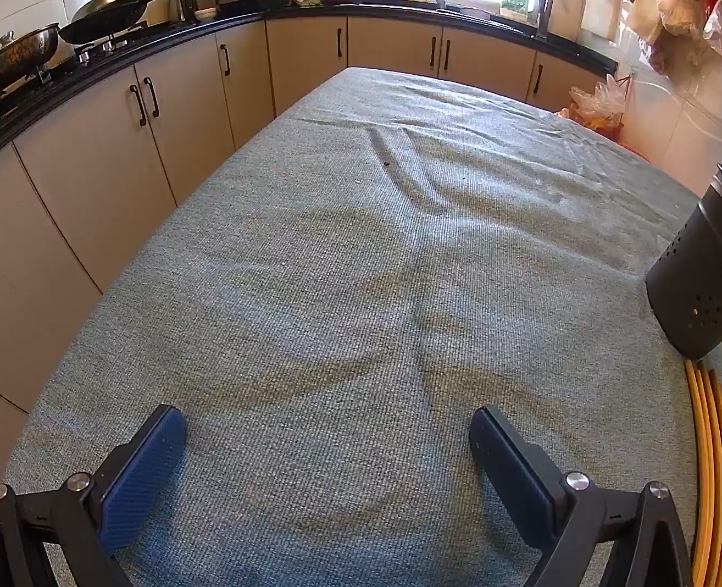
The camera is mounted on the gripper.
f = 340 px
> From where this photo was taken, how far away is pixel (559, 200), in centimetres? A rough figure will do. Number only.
21
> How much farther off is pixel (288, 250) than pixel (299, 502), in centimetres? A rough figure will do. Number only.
7
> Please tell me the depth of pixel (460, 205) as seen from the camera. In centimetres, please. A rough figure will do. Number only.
19
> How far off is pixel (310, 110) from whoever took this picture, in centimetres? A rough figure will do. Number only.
27
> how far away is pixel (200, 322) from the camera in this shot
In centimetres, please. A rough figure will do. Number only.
13
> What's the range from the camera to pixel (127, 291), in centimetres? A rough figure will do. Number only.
13
